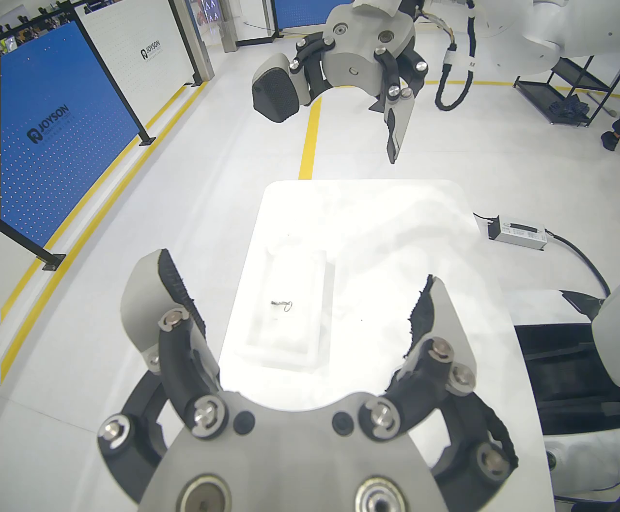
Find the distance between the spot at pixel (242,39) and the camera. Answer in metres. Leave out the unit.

3.88

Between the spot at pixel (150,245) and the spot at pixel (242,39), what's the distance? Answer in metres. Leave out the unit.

4.47

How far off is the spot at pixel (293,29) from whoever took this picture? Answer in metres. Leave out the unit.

3.91

